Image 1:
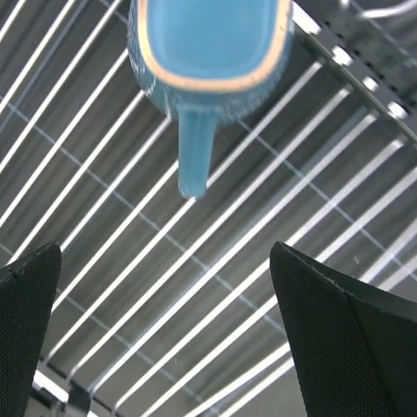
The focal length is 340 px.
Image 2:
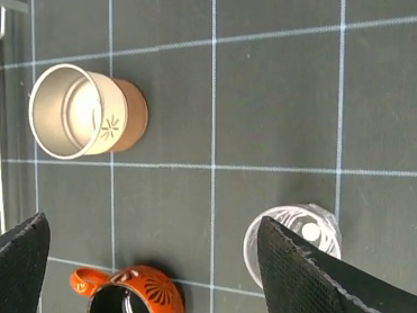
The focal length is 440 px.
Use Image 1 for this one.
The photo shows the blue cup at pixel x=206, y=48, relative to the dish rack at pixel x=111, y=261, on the right.
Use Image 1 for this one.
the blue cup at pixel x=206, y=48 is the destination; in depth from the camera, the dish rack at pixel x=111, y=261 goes closer
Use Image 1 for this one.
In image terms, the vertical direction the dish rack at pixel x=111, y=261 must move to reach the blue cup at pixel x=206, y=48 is up.
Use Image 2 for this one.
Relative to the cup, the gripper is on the right.
